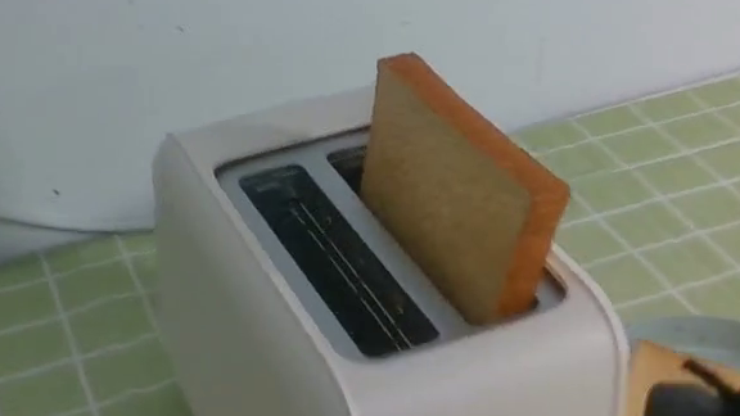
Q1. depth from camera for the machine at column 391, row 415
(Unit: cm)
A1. About 40.8 cm from the camera.

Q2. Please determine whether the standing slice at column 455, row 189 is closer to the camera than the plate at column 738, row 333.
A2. Yes.

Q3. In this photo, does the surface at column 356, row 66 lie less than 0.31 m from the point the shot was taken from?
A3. No.

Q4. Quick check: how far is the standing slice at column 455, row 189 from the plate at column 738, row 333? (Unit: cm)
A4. Close to 26.8 cm.

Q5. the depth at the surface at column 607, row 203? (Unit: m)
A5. Approximately 0.789 m.

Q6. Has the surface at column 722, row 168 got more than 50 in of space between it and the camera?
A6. No.

